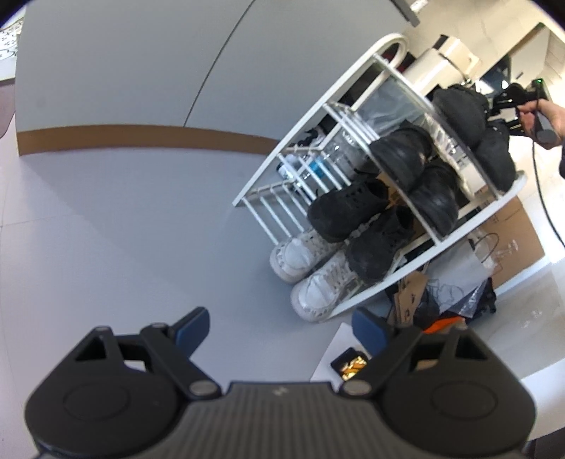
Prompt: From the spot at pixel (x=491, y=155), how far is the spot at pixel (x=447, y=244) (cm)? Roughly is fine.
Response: 21 centimetres

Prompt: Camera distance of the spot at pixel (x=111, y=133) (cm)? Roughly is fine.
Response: 56 centimetres

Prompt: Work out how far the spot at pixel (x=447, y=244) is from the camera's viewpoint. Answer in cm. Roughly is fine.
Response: 48 centimetres

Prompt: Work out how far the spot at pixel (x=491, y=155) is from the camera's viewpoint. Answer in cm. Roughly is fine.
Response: 34 centimetres

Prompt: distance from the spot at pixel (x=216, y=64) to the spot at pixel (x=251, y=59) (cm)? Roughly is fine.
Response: 10 centimetres

